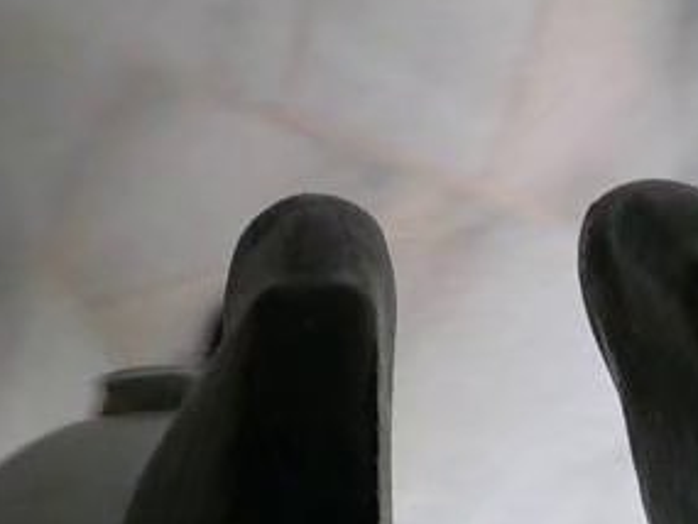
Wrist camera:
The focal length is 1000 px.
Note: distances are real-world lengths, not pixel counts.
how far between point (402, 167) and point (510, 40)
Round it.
~11 cm
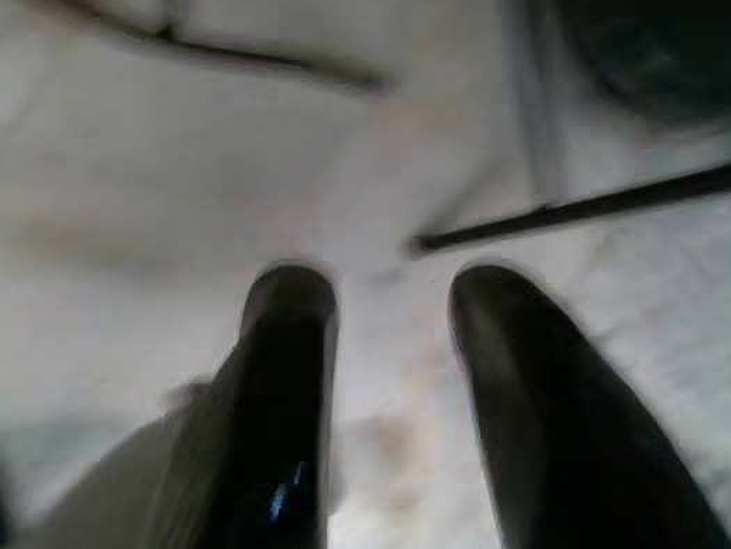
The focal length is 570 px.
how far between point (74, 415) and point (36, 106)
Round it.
~34 cm
